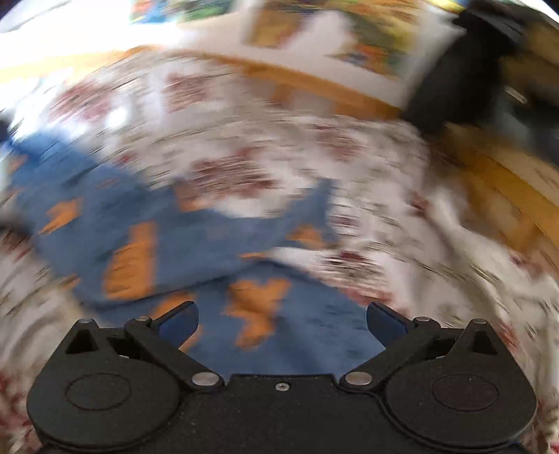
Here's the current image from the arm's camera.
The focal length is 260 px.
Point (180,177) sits 0.373 metres from the camera.
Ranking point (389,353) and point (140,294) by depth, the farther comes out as point (140,294).
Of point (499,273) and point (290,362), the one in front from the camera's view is point (290,362).
